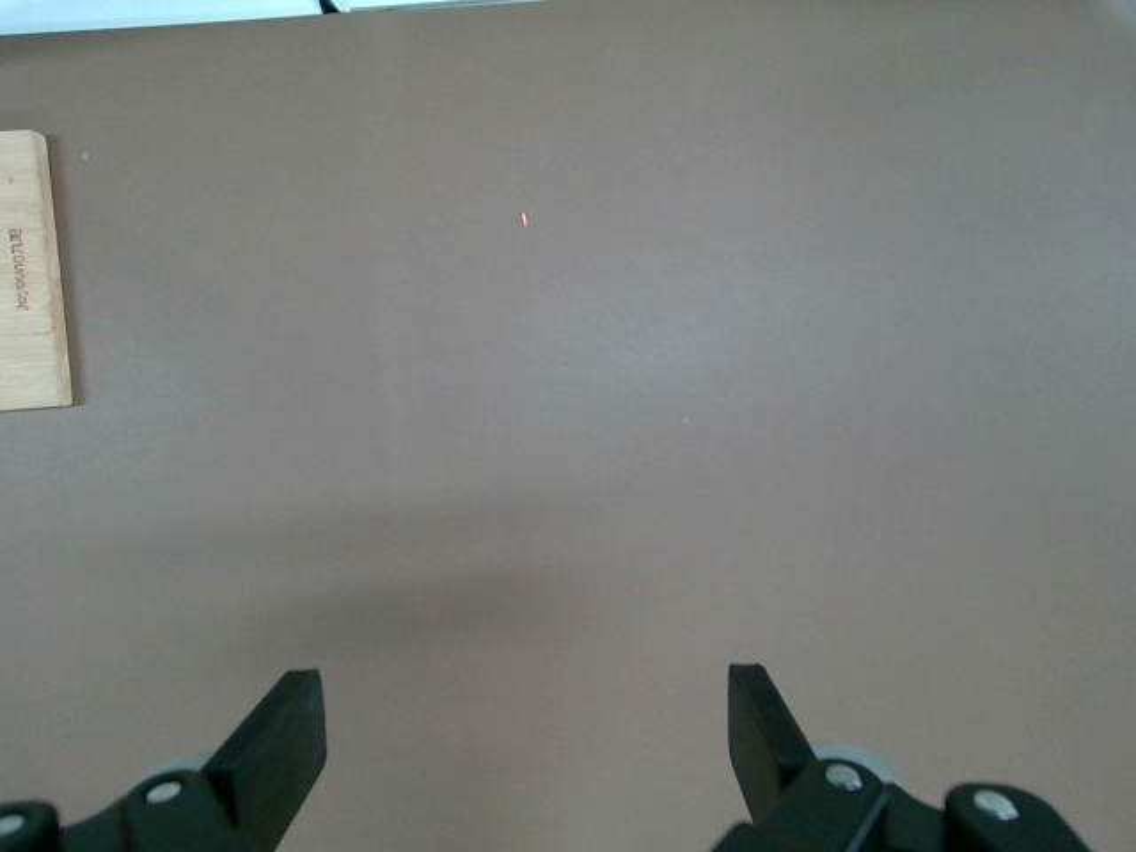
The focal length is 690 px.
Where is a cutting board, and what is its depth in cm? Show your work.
Location: (32, 332)
Endpoints: (36, 134), (36, 407)
Span in the image = 407 - 134 = 273 px
Real span ≈ 23.8 cm
Depth = focal length × real span / span in the image = 690 × 23.8 / 273 = 60.2 cm
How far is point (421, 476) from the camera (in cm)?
61.5
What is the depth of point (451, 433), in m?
0.614
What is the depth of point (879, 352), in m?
0.618
